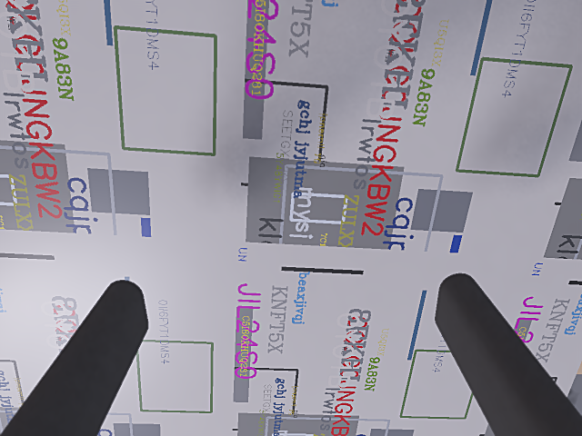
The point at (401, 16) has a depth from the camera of 133 millimetres.
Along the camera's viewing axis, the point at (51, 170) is 146 millimetres out.
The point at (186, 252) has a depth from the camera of 160 millimetres.
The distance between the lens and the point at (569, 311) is 178 millimetres.
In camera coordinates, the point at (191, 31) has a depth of 132 millimetres.
